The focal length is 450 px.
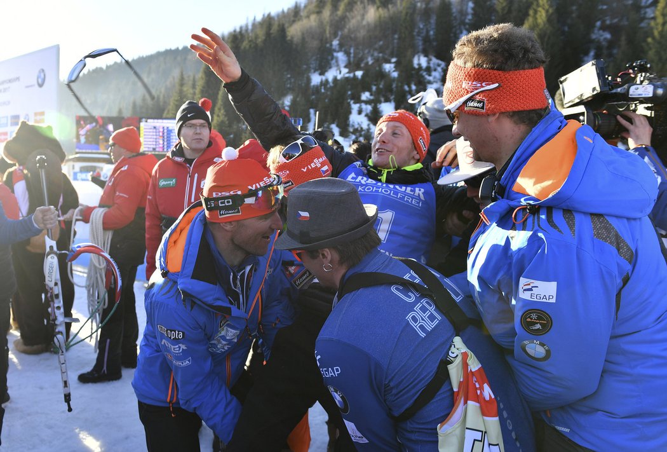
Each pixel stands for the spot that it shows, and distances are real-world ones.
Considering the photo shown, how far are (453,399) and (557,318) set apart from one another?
394 mm

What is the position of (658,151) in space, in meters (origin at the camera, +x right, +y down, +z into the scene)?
(2.03, -0.46, 2.81)

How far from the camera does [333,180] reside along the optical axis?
5.48 ft

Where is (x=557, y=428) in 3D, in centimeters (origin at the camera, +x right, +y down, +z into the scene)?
(70, 64, 141)

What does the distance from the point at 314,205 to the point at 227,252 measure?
0.74 metres

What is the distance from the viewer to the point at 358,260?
1.56 meters

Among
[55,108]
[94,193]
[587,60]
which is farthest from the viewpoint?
[587,60]

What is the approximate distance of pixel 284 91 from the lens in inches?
1907

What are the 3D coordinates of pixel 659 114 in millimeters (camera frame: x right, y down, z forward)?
(1906, -653, 2631)

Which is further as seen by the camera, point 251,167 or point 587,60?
point 587,60

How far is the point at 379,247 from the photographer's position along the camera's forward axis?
7.09 feet

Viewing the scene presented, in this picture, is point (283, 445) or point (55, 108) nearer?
point (283, 445)

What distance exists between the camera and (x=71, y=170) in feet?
79.7

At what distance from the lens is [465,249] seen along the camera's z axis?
8.23ft

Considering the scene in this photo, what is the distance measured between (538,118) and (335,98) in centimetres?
3845

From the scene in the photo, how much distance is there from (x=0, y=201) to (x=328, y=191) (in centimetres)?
299

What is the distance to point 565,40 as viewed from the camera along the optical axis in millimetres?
33500

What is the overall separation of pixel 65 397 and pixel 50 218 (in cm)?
130

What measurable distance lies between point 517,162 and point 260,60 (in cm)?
5324

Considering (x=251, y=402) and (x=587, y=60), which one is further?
(x=587, y=60)

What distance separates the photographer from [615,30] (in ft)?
111

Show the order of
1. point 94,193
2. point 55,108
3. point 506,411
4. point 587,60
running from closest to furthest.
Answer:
point 506,411
point 94,193
point 55,108
point 587,60

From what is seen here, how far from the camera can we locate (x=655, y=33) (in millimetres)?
25641
